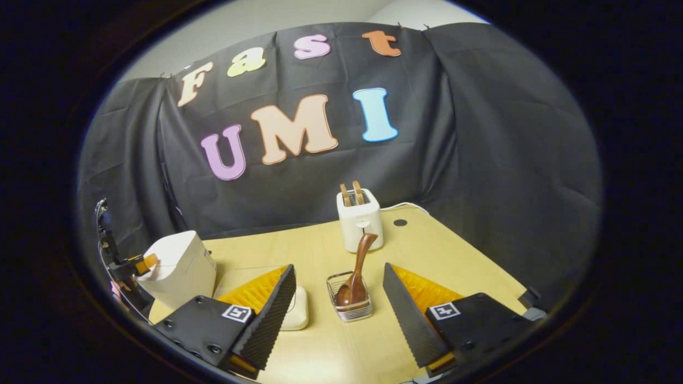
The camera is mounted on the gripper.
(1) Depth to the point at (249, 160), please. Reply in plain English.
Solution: Maybe 76.8 centimeters.
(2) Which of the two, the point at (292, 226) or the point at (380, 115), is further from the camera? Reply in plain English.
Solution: The more distant is the point at (292, 226).
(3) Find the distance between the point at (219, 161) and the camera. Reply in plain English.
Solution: It's roughly 75.4 centimeters from the lens.
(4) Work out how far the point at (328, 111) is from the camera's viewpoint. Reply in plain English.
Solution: Roughly 74.4 centimeters from the viewpoint.
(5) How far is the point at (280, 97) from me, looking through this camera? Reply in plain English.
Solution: Looks like 69.5 centimeters.
